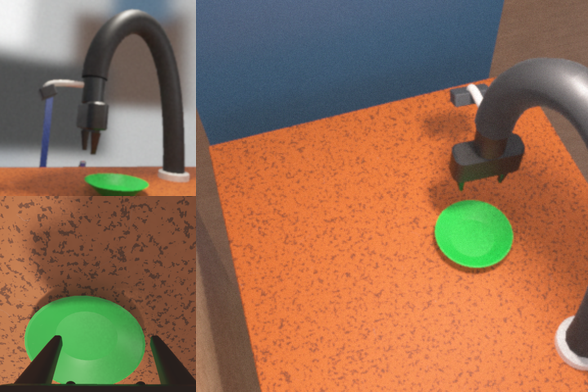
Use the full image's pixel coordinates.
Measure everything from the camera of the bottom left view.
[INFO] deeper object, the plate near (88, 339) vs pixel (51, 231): the plate near (88, 339)
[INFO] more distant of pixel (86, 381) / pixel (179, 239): pixel (86, 381)
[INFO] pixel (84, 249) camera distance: 198 mm
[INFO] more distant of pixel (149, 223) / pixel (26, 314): pixel (26, 314)
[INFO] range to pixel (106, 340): 246 mm
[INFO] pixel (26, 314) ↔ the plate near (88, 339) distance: 83 mm
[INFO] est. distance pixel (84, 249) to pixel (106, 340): 119 mm
